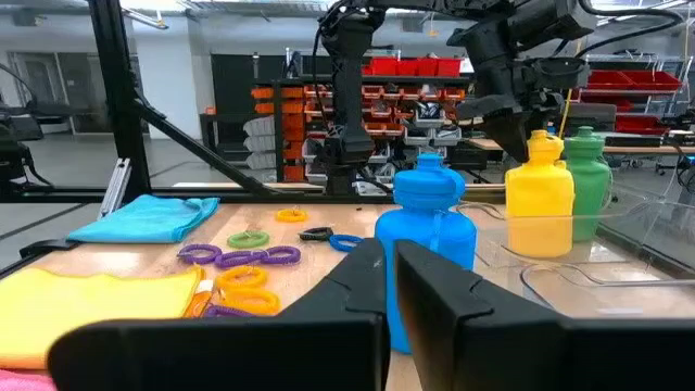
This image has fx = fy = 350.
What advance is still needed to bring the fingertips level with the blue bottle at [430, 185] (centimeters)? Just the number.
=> 18.2
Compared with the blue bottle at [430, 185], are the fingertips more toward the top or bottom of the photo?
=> bottom
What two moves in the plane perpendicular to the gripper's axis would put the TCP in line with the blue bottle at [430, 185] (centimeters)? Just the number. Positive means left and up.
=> -5.8, -3.8
